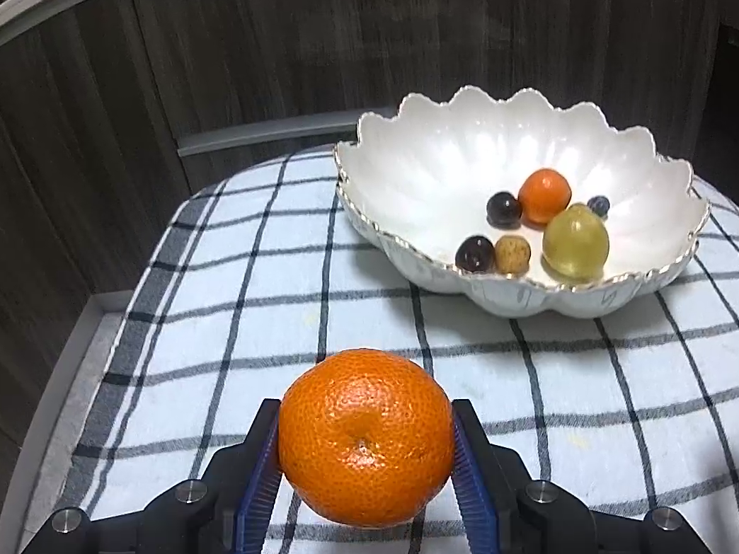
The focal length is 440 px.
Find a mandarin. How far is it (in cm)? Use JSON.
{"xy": [364, 439], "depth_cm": 9.2}
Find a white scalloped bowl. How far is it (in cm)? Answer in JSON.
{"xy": [419, 177], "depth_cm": 37.0}
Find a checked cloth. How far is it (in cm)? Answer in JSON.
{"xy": [659, 400], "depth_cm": 20.7}
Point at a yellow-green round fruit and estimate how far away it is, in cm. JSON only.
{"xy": [576, 241], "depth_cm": 25.3}
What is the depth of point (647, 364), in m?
0.226
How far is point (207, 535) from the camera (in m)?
0.065
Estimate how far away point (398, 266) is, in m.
0.247
